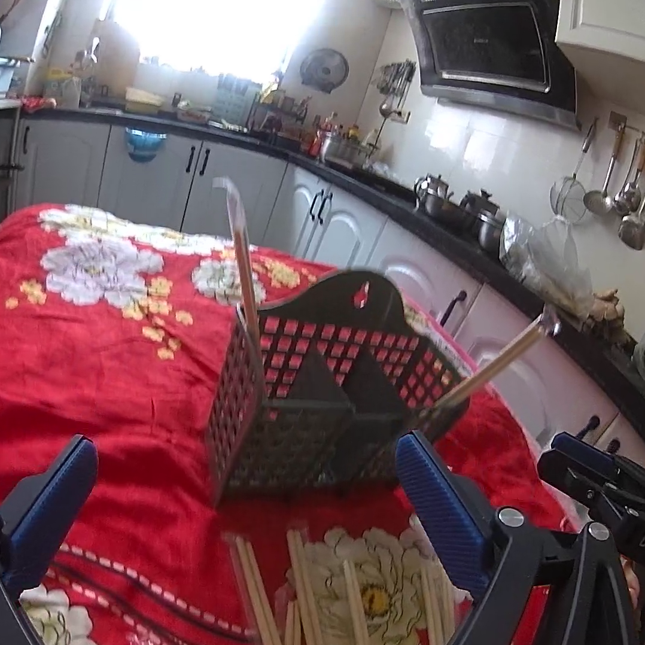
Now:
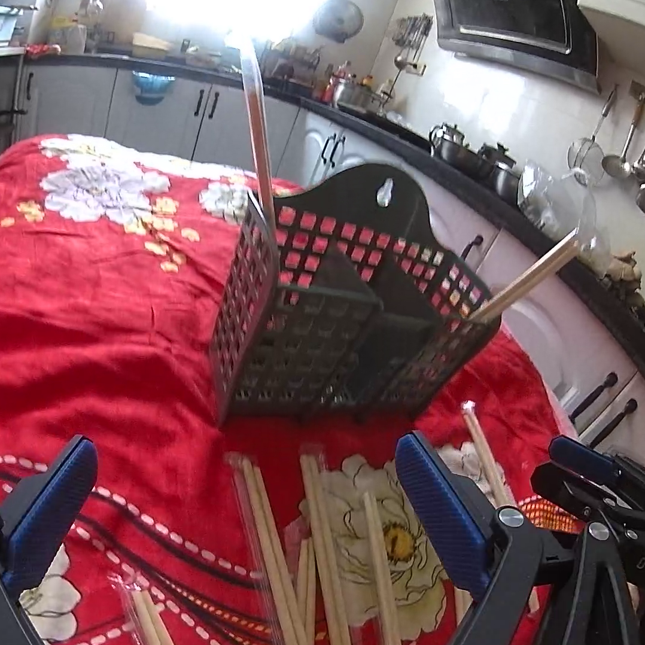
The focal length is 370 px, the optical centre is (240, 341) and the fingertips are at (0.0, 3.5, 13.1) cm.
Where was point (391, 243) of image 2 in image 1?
[367, 337]
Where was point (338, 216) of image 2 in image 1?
[318, 321]
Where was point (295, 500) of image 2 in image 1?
[282, 569]
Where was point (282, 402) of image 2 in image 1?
[270, 485]
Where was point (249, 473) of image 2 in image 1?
[242, 548]
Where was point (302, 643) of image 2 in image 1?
out of view
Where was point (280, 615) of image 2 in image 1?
out of view
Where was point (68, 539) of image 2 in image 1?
[90, 605]
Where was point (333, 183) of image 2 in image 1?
[313, 291]
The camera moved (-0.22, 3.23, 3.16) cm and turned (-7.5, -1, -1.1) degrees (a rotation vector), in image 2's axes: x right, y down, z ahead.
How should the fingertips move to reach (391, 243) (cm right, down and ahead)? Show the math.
Same point in image 1: (367, 337)
Lens distortion: too large to triangulate
Depth ~ 23.9 cm
Right of the camera ~ 10.6 cm
Down from the camera ~ -6.8 cm
From the fingertips = (right, down, depth) - fingertips = (10.6, -6.8, 23.9) - (0.0, 3.5, 13.1) = (10.6, -10.3, 10.8) cm
If I closed now, would that point be between the fingertips? no
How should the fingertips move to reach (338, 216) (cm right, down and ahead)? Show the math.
Same point in image 1: (318, 321)
Lens distortion: too large to triangulate
Depth ~ 21.9 cm
Right of the camera ~ 6.2 cm
Down from the camera ~ -7.9 cm
From the fingertips = (right, down, depth) - fingertips = (6.2, -7.9, 21.9) - (0.0, 3.5, 13.1) = (6.2, -11.4, 8.8) cm
If I closed now, would that point be between the fingertips? no
